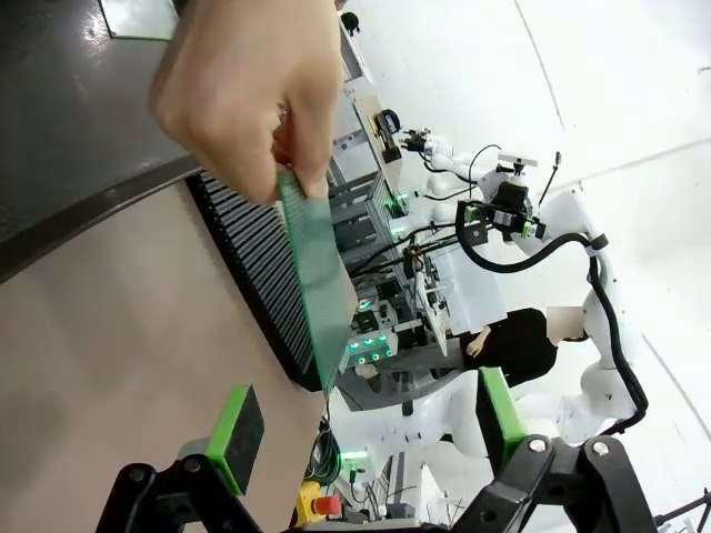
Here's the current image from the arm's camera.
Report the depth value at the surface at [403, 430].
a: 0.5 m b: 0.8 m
b
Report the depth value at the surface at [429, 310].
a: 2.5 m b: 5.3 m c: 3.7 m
a
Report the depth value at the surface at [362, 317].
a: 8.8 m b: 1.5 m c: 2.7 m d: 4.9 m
c
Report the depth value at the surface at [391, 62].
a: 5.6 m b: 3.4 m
b
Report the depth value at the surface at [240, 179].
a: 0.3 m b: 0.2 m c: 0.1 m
b
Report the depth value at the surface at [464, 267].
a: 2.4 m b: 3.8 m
a
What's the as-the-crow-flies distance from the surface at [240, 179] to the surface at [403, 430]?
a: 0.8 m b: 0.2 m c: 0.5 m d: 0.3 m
a
